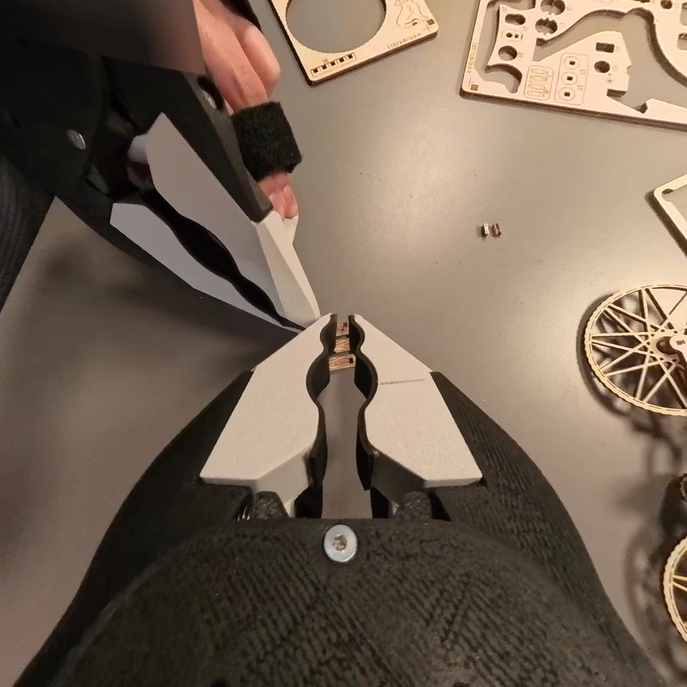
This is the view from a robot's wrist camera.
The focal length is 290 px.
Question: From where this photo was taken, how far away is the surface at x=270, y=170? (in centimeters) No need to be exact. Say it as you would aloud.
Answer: Eleven centimetres

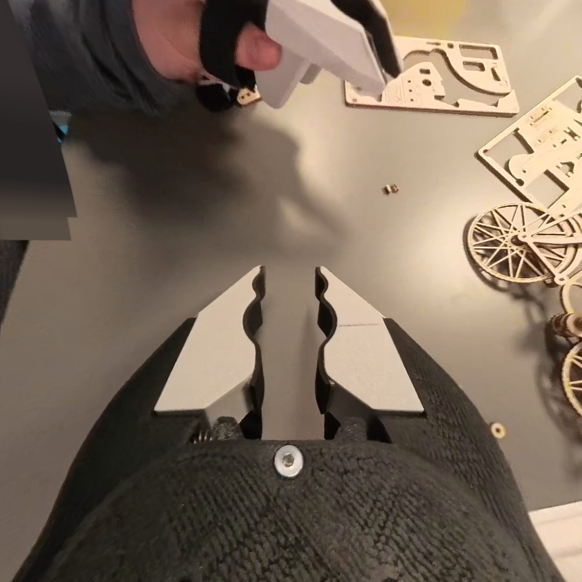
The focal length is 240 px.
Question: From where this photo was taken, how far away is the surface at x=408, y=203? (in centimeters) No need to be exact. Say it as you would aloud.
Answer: Twenty centimetres

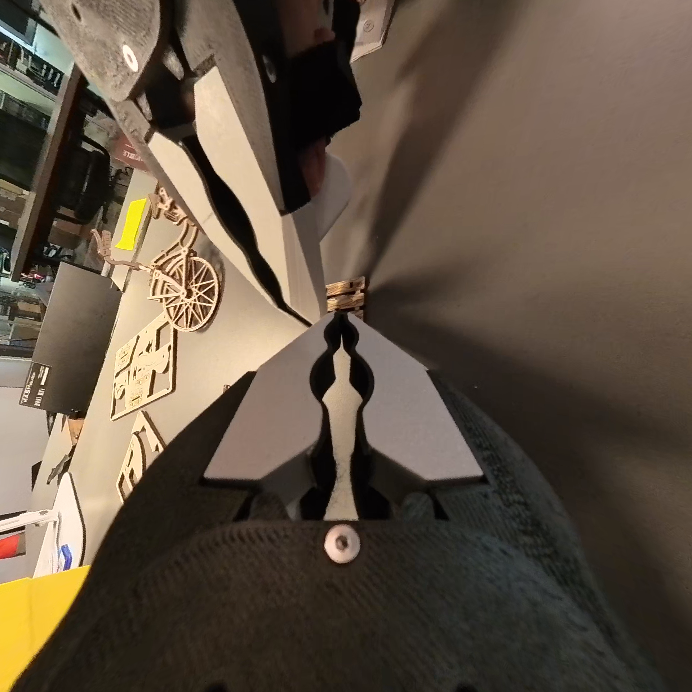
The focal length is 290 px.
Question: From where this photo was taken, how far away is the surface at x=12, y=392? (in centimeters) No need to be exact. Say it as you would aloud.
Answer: Three hundred seventy-five centimetres

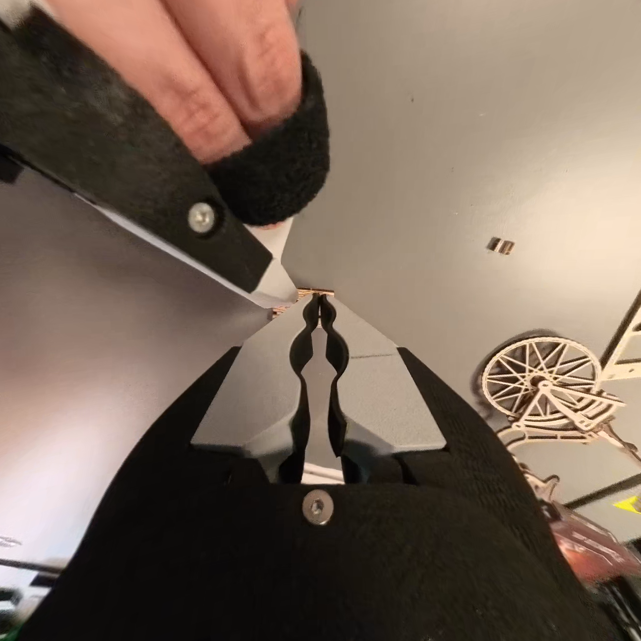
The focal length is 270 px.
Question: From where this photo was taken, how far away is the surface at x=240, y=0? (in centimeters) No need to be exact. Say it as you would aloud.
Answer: Four centimetres

